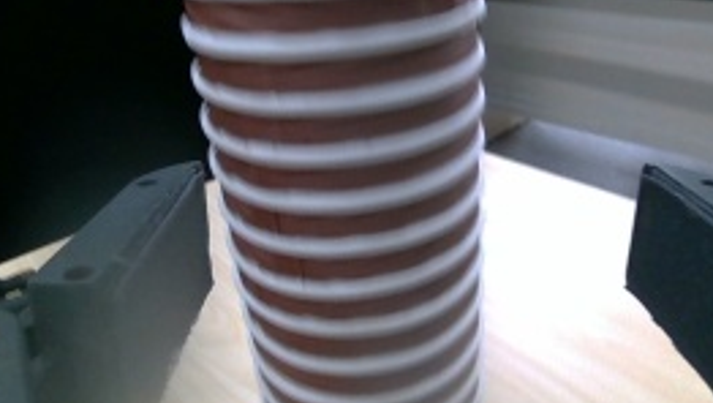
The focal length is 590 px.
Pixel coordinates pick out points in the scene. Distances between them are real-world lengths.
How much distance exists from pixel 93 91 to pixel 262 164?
1.221m

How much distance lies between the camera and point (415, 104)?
15.3cm

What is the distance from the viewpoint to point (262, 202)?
16.5cm

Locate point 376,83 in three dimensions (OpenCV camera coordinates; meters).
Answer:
(0.005, -0.030, 0.147)

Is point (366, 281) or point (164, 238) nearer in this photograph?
point (164, 238)

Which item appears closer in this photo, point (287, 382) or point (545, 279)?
point (287, 382)

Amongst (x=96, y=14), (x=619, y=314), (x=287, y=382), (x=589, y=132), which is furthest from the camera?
(x=589, y=132)

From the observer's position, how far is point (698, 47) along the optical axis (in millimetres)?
1308

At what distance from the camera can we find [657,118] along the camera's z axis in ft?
4.771

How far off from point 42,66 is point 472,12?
1217 millimetres

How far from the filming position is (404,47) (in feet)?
0.475

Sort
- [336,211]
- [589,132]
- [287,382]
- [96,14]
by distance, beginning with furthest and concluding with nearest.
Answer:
[589,132] > [96,14] > [287,382] > [336,211]

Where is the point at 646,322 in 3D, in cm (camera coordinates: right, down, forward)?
(19.3, 8.0, 39.5)

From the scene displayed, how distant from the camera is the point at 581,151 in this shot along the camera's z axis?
5.549 ft

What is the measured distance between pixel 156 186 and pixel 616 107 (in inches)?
63.72

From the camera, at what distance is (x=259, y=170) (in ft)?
0.533

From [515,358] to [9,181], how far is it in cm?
115.6

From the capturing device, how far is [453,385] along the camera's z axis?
204 millimetres

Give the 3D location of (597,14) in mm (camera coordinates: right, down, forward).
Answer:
(613, -475, 1461)

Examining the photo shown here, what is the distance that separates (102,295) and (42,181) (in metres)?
1.330

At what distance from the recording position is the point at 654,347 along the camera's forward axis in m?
0.376

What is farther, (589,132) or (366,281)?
(589,132)

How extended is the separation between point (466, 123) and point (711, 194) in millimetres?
87
